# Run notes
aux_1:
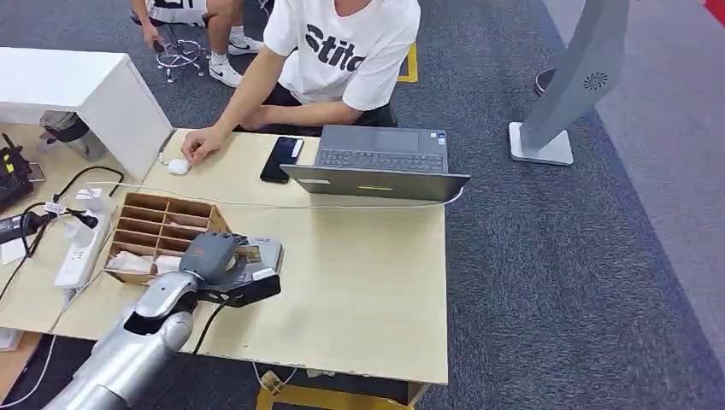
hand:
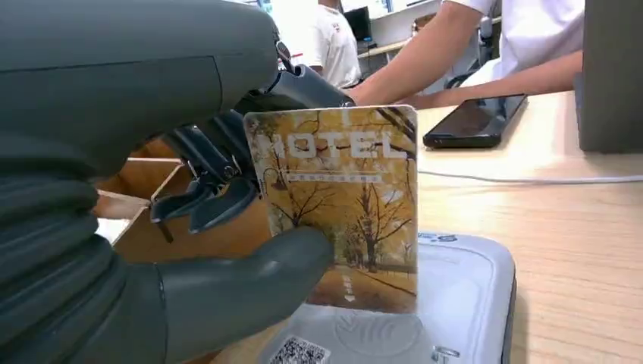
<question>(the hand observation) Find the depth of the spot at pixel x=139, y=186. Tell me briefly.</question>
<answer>It's roughly 202mm from the lens.</answer>
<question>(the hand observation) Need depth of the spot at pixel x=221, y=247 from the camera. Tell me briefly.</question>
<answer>About 168mm.</answer>
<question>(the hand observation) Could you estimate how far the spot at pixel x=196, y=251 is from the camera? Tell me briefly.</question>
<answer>About 154mm from the camera.</answer>
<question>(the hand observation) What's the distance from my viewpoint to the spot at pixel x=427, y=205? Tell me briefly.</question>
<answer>The depth is 246mm.</answer>
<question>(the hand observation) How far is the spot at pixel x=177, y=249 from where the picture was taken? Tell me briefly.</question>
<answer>I'd say 146mm.</answer>
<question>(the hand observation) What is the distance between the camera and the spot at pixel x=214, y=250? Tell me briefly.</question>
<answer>163mm, roughly.</answer>
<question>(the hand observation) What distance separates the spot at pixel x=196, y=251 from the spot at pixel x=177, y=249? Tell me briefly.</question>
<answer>Best guess: 10mm.</answer>
